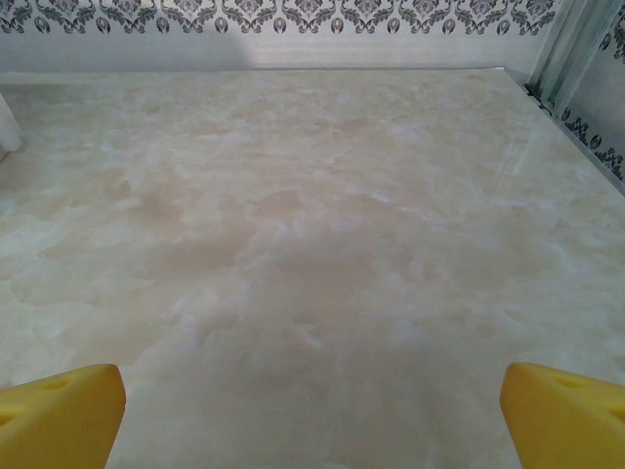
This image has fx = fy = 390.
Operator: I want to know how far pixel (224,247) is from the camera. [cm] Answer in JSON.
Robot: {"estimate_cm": 23.6}
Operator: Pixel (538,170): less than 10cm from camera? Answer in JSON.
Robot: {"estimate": false}
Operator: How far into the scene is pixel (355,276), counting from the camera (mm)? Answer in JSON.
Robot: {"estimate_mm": 223}
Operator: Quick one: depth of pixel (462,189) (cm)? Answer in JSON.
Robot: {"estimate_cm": 28.1}
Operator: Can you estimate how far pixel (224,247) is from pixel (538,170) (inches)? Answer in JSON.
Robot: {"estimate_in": 9.7}
